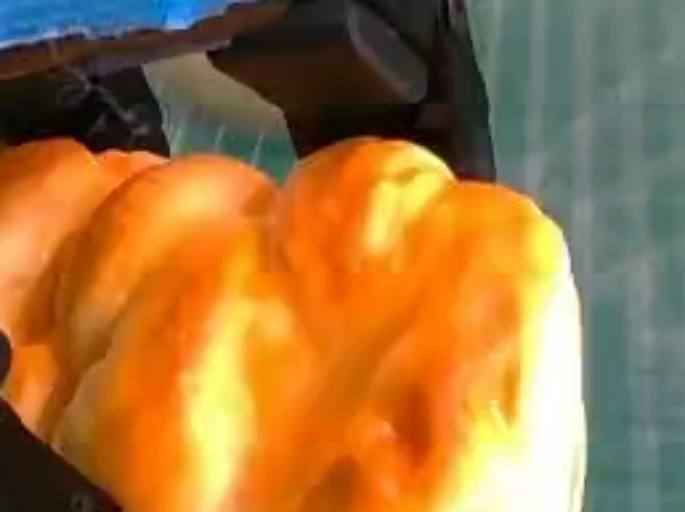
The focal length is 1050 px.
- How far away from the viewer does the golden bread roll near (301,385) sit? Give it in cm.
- ~12.2 centimeters
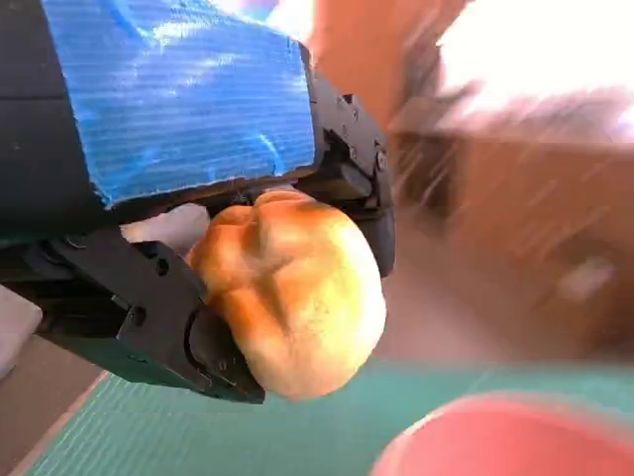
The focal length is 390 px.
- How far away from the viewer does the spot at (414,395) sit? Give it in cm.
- ~38.9 centimeters
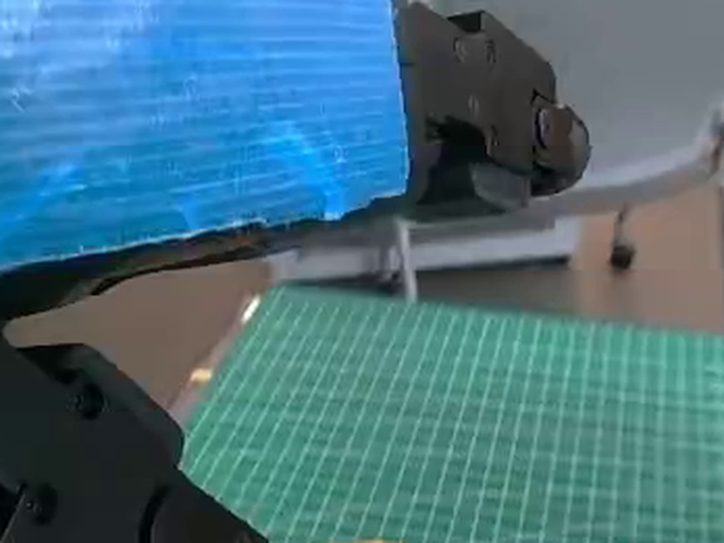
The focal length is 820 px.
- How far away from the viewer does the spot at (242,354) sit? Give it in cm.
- ~45.3 centimeters
